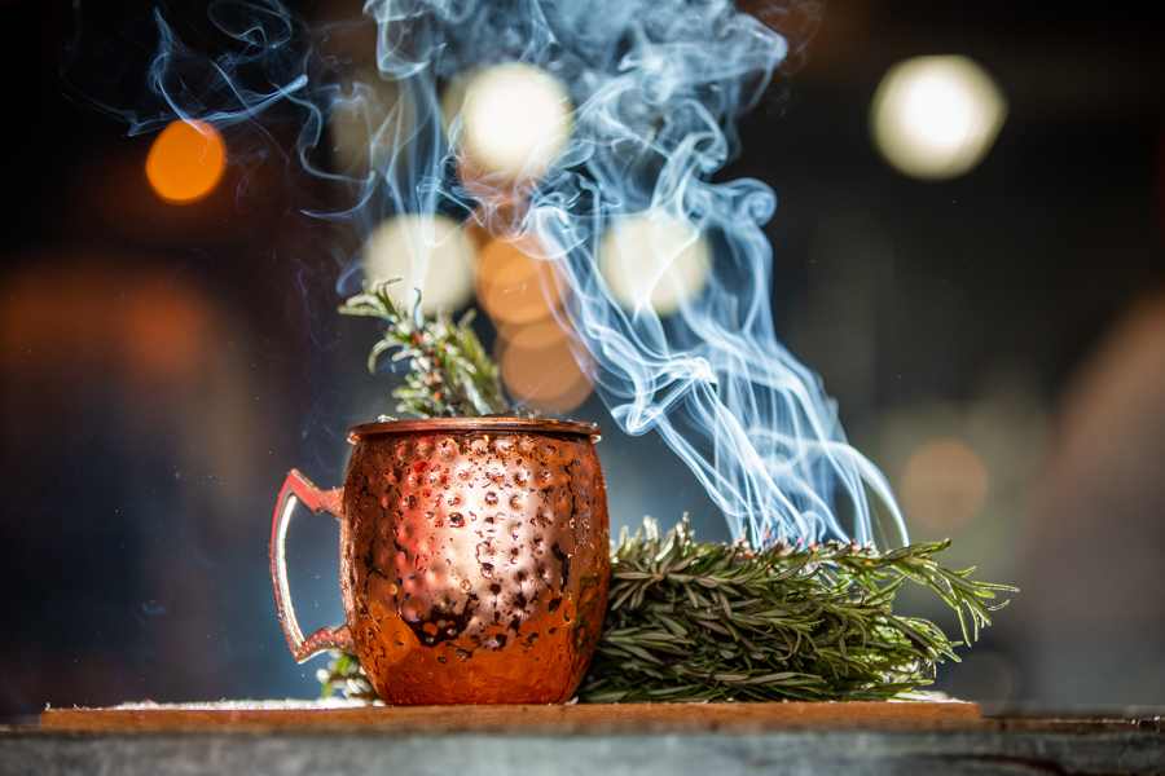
The camera's distance to the copper mug at <462, 558> comes out to 350 millimetres.
The width across the copper mug at <462, 558> works out to 120 millimetres.
